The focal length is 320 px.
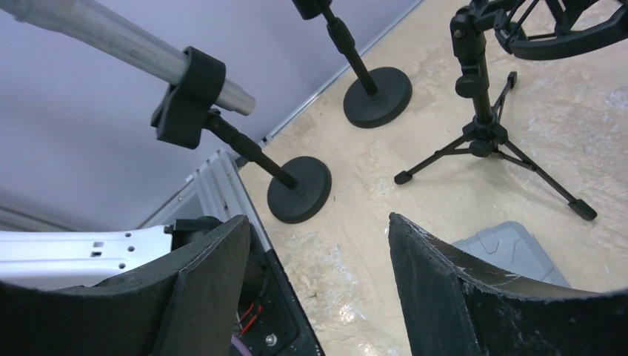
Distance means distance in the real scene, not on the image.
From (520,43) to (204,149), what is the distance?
1.858 ft

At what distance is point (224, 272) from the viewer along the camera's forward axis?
10.7 cm

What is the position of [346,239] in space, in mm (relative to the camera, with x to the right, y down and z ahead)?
(34, 74, 421)

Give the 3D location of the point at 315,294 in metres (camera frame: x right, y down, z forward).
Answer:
(-0.006, 0.142, 0.407)

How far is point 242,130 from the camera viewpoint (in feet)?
2.069

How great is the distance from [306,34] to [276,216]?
1.080 feet

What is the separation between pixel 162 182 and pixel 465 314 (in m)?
0.657

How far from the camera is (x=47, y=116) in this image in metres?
0.474

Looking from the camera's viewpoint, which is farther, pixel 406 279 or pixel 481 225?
pixel 481 225

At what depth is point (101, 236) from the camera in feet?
1.046

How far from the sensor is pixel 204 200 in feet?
1.974

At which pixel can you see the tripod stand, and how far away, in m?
[485,111], 0.300 m

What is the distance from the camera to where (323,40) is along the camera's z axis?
1.945 ft

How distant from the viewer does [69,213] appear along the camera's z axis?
583 millimetres

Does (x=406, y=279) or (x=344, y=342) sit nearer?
(x=406, y=279)

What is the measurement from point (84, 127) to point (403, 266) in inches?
22.60

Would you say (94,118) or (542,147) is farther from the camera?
(94,118)

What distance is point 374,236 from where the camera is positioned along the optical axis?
0.403 m
